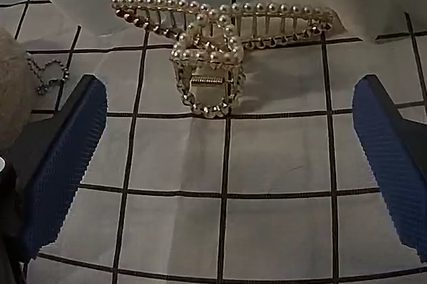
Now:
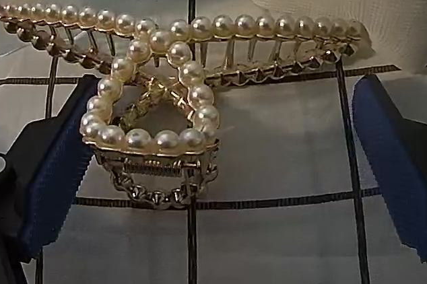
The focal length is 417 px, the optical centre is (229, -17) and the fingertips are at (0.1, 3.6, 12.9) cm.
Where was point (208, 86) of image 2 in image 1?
[241, 47]
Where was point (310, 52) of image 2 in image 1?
[303, 28]
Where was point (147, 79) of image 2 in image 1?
[205, 42]
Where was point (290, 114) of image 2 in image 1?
[290, 64]
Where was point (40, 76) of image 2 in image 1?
[136, 45]
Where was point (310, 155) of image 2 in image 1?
[301, 89]
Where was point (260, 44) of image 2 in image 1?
[271, 19]
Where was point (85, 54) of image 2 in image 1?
[168, 29]
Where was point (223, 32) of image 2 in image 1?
[249, 11]
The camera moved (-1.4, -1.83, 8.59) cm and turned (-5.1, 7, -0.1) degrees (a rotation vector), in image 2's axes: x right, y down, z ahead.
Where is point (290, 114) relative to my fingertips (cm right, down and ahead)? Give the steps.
Match in image 1: (290, 64)
Lens distortion: small
With the camera's turn undone = (290, 64) rotated by (5.1, -7, 0.1) degrees = (238, 25)
Parallax in y = 25 - 114 = -89 px
Pixels from centre = 25 - (-17) = 42 px
Depth = (focal length × move down - pixels from centre × move ahead) / parallax = (417 × (-1.83) - 42 × 8.59) / (-89) = (-763.11 - 360.78) / (-89) = -1123.89 / (-89) = 12.6 cm
Right of the camera ≈ 1.9 cm
Down from the camera ≈ 4.1 cm
From the fingertips = (right, down, depth) - fingertips = (1.9, 4.1, 12.6) - (0.1, 3.6, 12.9) = (1.8, 0.5, -0.3) cm
If I closed now, would that point be between the fingertips? yes
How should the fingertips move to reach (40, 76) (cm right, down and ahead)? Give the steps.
Match in image 1: (136, 45)
Lens distortion: too large to triangulate
Depth by eye ≈ 12.6 cm
Right of the camera ≈ -6.3 cm
Down from the camera ≈ 3.1 cm
From the fingertips = (right, down, depth) - fingertips = (-6.3, 3.1, 12.6) - (0.1, 3.6, 12.9) = (-6.4, -0.5, -0.3) cm
If I closed now, would that point be between the fingertips? no
